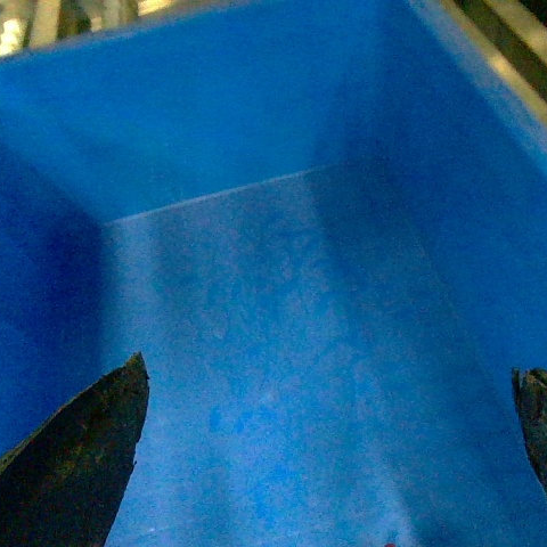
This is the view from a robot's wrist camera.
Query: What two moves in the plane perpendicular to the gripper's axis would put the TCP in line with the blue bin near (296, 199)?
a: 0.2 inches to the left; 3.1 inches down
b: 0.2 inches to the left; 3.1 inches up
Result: a: 0.2 inches to the left; 3.1 inches down
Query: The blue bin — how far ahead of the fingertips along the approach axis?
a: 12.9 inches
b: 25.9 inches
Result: a: 12.9 inches
